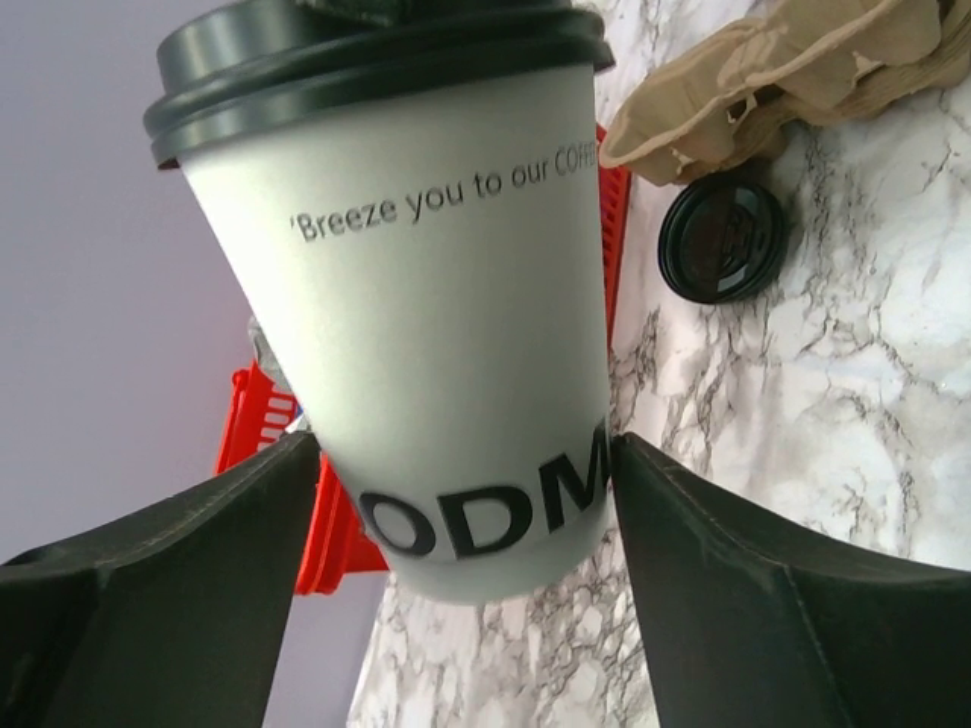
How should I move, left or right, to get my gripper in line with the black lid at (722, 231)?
Right.
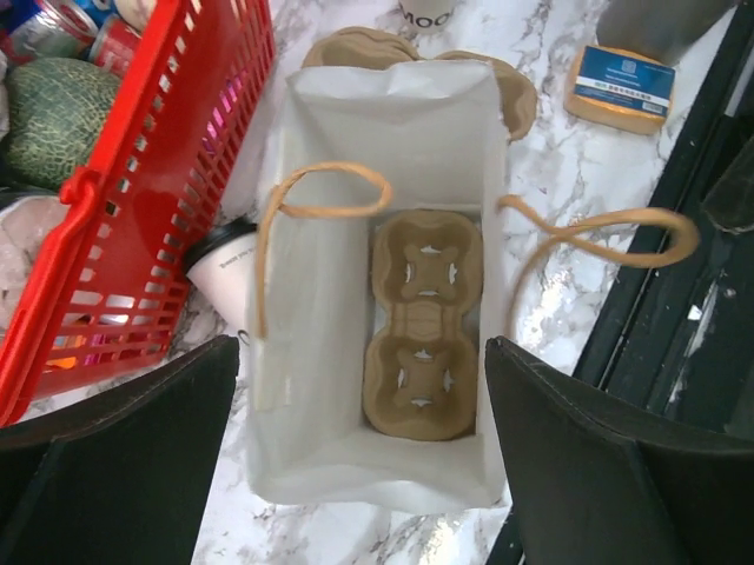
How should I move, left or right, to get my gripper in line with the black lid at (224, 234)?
Left.
